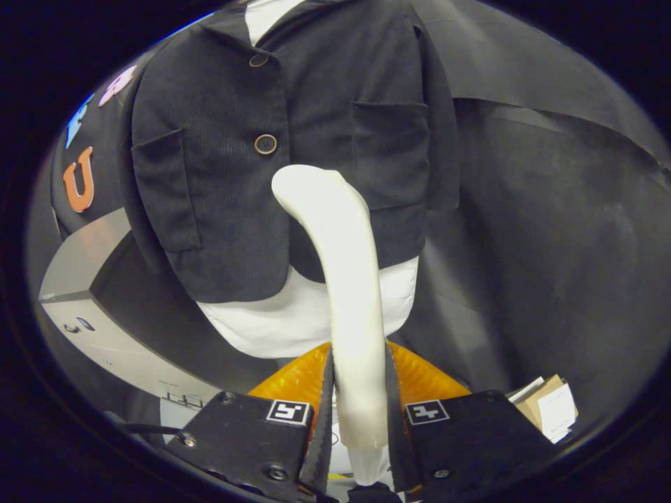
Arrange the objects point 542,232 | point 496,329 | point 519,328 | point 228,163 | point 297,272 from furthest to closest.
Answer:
point 496,329 → point 519,328 → point 542,232 → point 297,272 → point 228,163

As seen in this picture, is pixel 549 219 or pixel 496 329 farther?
pixel 496 329

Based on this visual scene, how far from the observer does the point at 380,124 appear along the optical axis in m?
0.197

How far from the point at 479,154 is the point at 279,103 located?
1.469ft

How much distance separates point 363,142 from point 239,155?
12.7 centimetres

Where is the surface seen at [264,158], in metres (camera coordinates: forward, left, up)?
(0.197, 0.073, 0.104)

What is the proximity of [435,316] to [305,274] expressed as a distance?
785 mm

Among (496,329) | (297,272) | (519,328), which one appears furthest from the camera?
(496,329)

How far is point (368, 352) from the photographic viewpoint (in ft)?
0.357

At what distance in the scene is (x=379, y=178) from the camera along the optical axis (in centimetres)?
23.0

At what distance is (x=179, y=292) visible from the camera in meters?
0.326

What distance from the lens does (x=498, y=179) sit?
0.371m

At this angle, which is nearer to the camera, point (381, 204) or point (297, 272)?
point (381, 204)

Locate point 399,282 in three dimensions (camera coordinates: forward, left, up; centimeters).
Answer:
(30.8, -9.0, -5.1)

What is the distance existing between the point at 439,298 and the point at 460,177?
1.768ft

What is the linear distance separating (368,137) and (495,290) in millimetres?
574

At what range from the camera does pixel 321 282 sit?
0.930ft

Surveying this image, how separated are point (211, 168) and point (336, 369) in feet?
0.744

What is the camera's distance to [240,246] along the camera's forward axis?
0.236 m

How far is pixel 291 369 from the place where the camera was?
0.103 metres

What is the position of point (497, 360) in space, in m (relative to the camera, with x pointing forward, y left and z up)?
(0.542, -0.551, -0.444)

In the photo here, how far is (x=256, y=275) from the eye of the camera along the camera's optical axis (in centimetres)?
25.3
